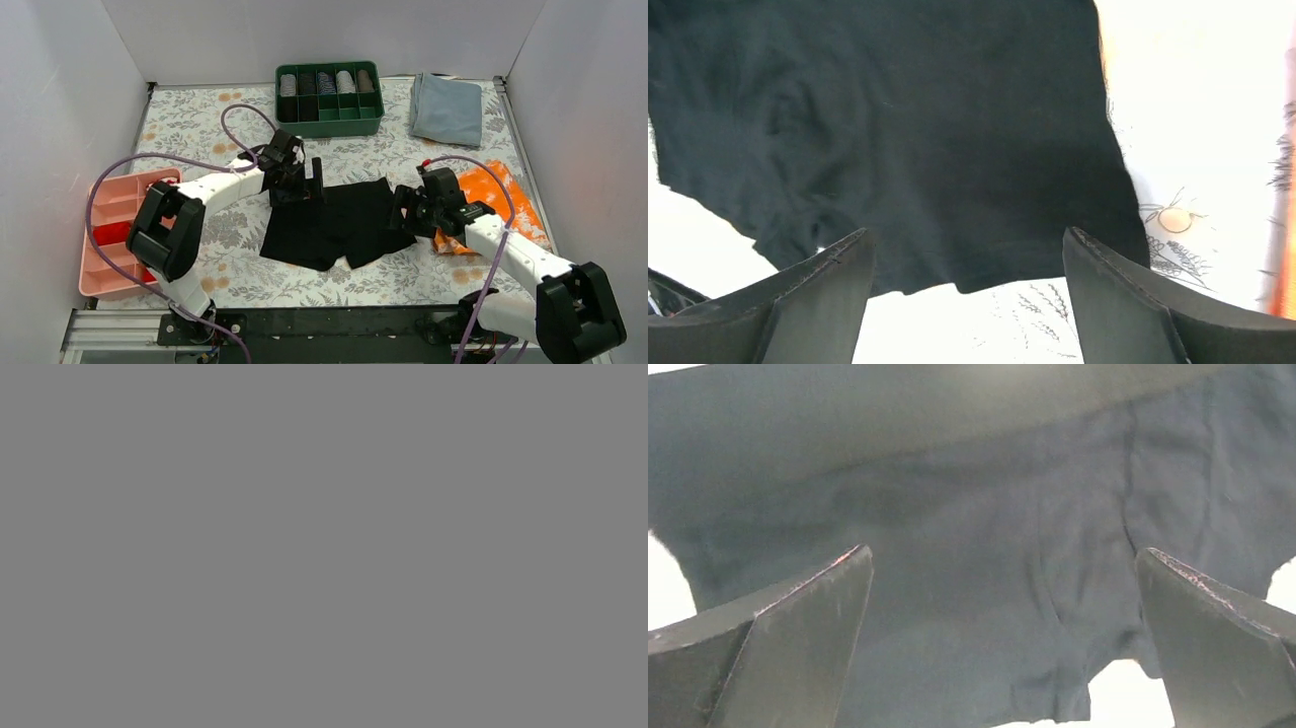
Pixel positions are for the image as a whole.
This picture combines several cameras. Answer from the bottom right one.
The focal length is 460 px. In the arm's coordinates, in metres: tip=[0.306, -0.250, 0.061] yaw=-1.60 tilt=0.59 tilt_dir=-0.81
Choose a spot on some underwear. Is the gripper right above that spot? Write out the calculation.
Underwear: pixel (993, 510)
Spot straight below the gripper: (958, 502)
Error right in the image ≈ 0.014 m
Error up in the image ≈ -0.007 m
Image right, in the arm's axes = (cos(yaw), sin(yaw)) = (cos(-1.60), sin(-1.60)) = (-0.029, -1.000)
Image up, in the arm's axes = (-sin(yaw), cos(yaw)) = (1.000, -0.029)
Move = error right × image right + error up × image up = 0.014 × (-0.029, -1.000) + (-0.007) × (1.000, -0.029) = (-0.007, -0.014) m
New position = tip + move = (0.306, -0.250) + (-0.007, -0.014) = (0.299, -0.264) m
Length of the move = √((-0.007)² + (-0.014)²) = 0.016 m
Lined up (within 0.02 m)? 0.016 < 0.02, so yes
